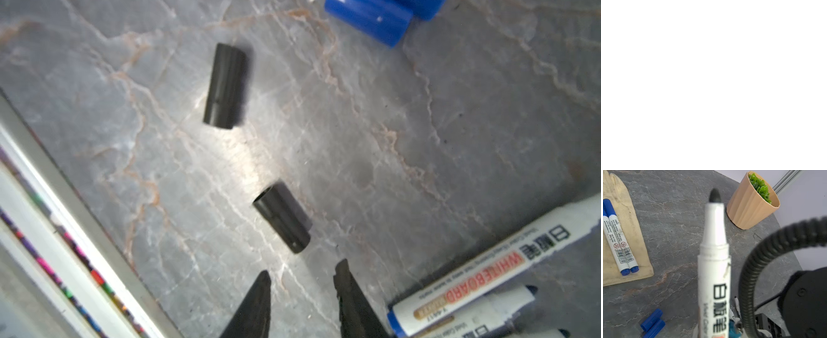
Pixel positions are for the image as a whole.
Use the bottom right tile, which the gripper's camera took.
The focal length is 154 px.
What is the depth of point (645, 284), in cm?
26.7
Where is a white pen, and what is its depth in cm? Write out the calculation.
Location: (714, 272)
Edges: (698, 294), (730, 294)
Size in pixels = 730 − 698 = 32 px
Physical size ≈ 1.2 cm
Distance = focal length × physical size ÷ size in pixels = 154 × 1.2 ÷ 32 = 5.8 cm
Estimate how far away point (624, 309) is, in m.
0.232
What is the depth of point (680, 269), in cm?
31.8
